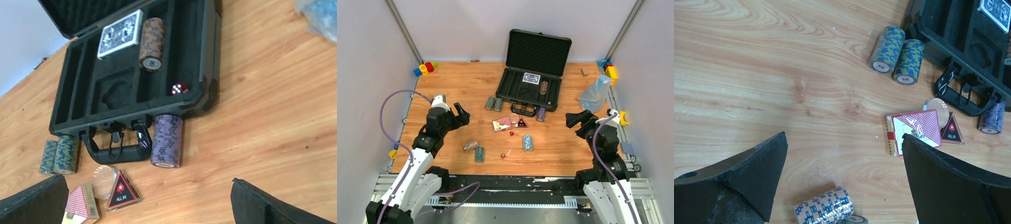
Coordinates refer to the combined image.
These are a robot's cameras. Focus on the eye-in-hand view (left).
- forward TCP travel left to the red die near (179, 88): 21.7 cm.
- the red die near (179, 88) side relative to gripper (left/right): Right.
